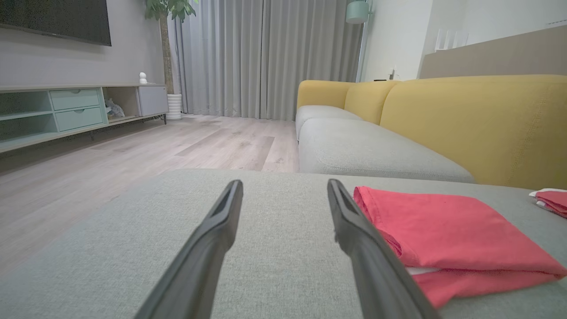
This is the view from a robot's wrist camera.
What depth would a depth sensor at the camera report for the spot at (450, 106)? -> 0.92 metres
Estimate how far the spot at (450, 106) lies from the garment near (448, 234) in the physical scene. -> 0.92 metres
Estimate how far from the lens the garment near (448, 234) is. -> 0.26 metres
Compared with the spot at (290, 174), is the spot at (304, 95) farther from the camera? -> Yes
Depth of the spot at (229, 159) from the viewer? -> 1.70 metres
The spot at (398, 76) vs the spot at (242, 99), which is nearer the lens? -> The spot at (398, 76)
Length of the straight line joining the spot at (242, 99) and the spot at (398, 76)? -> 2.50 metres
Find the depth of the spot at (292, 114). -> 3.76 metres
